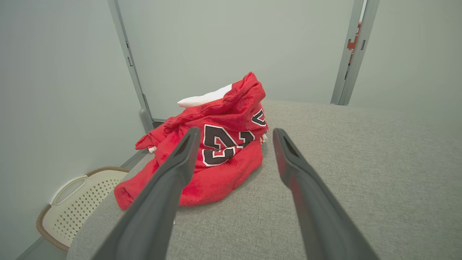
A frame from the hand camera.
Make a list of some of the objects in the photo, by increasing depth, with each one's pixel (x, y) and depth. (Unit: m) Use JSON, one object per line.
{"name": "red fabric garment", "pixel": [232, 127], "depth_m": 0.256}
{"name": "beige plastic basket", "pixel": [59, 221], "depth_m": 0.469}

